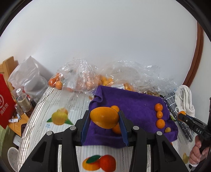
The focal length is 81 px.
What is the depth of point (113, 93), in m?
0.329
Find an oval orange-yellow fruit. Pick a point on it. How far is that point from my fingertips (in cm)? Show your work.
Where the fingertips would meet: pixel (104, 113), depth ≈ 13.1 cm
Oval orange-yellow fruit: pixel (104, 117), depth ≈ 10.0 cm
Ahead = object depth − fingertip depth = 10.0 − 13.1 = -3.1 cm
Right of the fingertips ≈ 0.1 cm
Down from the fingertips ≈ -0.3 cm
Distance = √(ahead² + right² + down²) = √((-3.1)² + 0.1² + (-0.3)²) = 3.1 cm
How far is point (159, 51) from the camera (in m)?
0.334
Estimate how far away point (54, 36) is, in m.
0.283
